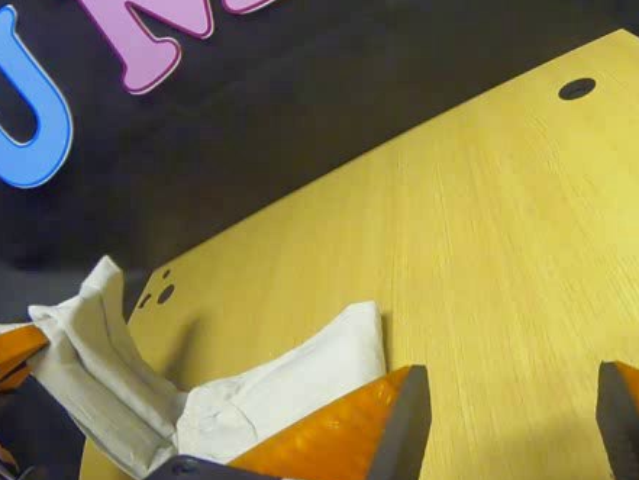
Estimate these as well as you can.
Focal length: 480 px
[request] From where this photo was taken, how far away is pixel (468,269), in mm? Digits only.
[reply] 406
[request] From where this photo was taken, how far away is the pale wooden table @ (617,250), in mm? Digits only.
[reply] 296
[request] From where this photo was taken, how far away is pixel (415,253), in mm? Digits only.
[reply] 481
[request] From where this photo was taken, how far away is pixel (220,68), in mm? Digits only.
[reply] 671
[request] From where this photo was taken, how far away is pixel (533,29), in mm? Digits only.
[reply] 558
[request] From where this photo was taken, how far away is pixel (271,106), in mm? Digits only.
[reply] 714
